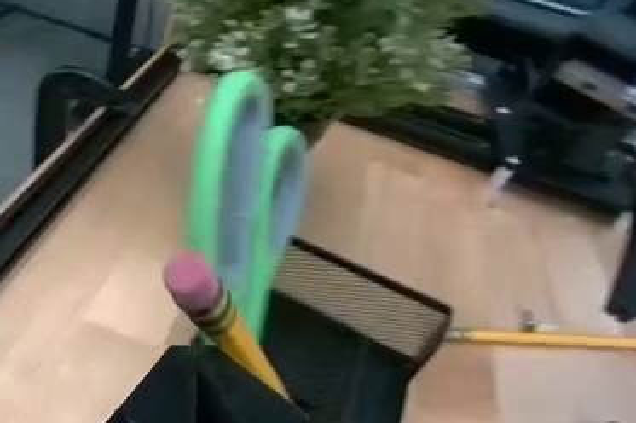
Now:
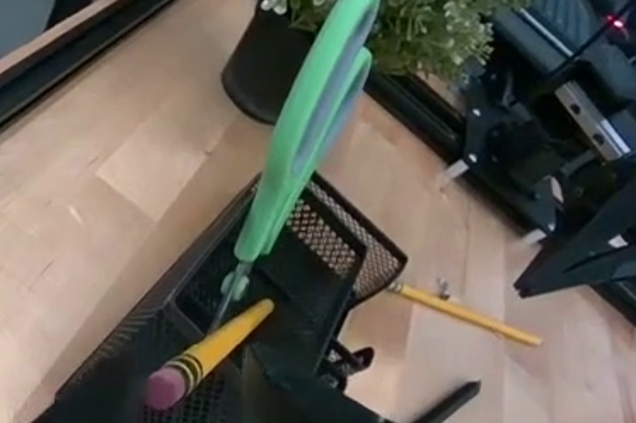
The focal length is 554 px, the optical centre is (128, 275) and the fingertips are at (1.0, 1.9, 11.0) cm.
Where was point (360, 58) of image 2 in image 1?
[278, 137]
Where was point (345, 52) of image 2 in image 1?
[235, 146]
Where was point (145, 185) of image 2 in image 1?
[141, 311]
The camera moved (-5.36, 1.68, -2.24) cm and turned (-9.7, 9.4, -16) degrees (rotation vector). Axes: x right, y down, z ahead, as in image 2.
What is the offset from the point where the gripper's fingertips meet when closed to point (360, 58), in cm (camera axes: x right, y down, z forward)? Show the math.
Same point in image 1: (278, 137)
Lens distortion: small
Corrected for the turn = (278, 137) rotated by (9.7, -9.4, 16) degrees = (235, 76)
Parallax in x = 235 − 360 = -125 px
Pixels from centre = 235 − 128 = 107 px
Depth = (focal length × move right − pixels from centre × move ahead) / parallax = (554 × (-5.36) − 107 × (-2.24)) / (-125) = (-2969.44 − (-239.68)) / (-125) = -2729.76 / (-125) = 21.8 cm
Right of the camera = (x − centre x) × depth / focal length = (360 − 128) × 21.8 / 554 = 9.1 cm
Down from the camera = (y − centre y) × depth / focal length = (58 − 275) × 21.8 / 554 = -8.5 cm
Offset = (right, down, depth) − fingertips = (9.1, -8.5, 21.8) − (1.0, 1.9, 11.0) = (8.1, -10.4, 10.8) cm
Would closing now pinch that exact spot? no
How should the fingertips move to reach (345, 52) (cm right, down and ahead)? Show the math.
Same point in image 1: (235, 146)
Lens distortion: small
Corrected for the turn = (235, 146) rotated by (9.7, -9.4, 16) degrees = (192, 71)
Parallax in x = 192 − 345 = -153 px
Pixels from centre = 192 − 128 = 64 px
Depth = (focal length × move right − pixels from centre × move ahead) / parallax = (554 × (-5.36) − 64 × (-2.24)) / (-153) = (-2969.44 − (-143.36)) / (-153) = -2826.08 / (-153) = 18.5 cm
Right of the camera = (x − centre x) × depth / focal length = (345 − 128) × 18.5 / 554 = 7.2 cm
Down from the camera = (y − centre y) × depth / focal length = (52 − 275) × 18.5 / 554 = -7.4 cm
Offset = (right, down, depth) − fingertips = (7.2, -7.4, 18.5) − (1.0, 1.9, 11.0) = (6.2, -9.3, 7.5) cm
Would closing now pinch that exact spot? no
